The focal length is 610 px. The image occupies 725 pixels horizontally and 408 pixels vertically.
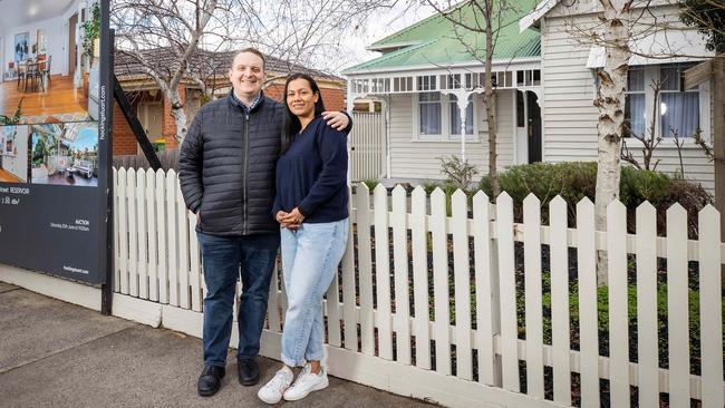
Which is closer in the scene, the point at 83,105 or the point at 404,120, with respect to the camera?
the point at 83,105

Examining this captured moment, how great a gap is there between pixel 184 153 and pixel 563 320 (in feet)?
7.90

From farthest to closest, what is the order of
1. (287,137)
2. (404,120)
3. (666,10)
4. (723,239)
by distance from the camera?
(404,120) → (666,10) → (723,239) → (287,137)

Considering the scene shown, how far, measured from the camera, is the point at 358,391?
376 centimetres

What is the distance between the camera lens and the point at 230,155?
3.67m

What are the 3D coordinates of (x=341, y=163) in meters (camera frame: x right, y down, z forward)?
(-0.11, -0.22, 3.36)

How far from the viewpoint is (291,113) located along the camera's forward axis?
3.58m

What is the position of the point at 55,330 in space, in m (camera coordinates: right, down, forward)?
(-2.52, 1.04, 4.99)

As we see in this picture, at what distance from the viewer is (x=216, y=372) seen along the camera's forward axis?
12.5 feet

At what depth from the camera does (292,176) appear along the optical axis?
11.2 ft

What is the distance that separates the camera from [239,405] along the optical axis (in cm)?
356

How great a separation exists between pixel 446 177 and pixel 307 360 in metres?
12.5

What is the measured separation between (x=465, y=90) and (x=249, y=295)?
11.0 metres

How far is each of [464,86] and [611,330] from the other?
11796 millimetres

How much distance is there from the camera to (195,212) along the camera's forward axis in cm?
376

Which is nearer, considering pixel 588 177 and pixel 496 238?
pixel 496 238

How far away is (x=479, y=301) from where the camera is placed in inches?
134

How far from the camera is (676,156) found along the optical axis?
39.3ft

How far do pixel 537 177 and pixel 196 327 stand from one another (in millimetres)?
7258

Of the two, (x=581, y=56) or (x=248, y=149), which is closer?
(x=248, y=149)

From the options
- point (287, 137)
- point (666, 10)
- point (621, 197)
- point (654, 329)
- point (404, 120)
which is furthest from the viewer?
point (404, 120)

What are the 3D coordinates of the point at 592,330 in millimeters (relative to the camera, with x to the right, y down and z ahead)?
(1152, 633, 3047)

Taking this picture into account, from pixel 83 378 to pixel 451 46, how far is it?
13.6m
